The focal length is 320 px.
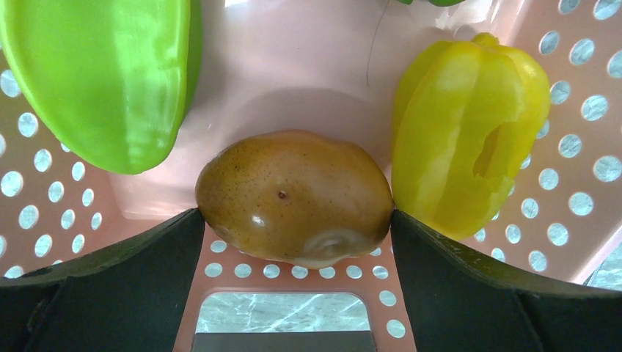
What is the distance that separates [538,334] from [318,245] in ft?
0.268

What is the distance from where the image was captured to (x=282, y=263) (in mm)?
168

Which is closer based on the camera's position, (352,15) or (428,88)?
(428,88)

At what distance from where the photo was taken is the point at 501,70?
104 mm

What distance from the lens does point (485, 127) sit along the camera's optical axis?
11.1 centimetres

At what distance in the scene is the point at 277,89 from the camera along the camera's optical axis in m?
0.147

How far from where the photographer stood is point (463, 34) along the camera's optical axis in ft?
0.457

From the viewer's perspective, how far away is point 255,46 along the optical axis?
13.6cm

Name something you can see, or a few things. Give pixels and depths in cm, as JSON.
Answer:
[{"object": "yellow pepper", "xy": [462, 132], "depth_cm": 11.2}, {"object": "glossy brown potato-like food", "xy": [293, 198], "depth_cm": 12.3}, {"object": "pink basket", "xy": [293, 81], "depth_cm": 14.6}, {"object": "green pepper", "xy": [103, 73], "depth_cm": 9.7}]

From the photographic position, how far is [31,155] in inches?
4.50

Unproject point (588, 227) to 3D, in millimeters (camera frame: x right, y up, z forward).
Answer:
(97, -17, 109)

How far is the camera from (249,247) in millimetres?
134

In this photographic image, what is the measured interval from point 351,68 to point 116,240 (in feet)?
0.489

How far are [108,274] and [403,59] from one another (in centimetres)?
13.8

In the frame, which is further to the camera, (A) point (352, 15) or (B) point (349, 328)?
(B) point (349, 328)

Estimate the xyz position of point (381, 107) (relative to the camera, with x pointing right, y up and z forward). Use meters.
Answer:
(0.035, 0.035, 0.156)

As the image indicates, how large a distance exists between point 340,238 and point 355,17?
93 mm

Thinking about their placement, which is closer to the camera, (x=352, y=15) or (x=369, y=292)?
(x=352, y=15)
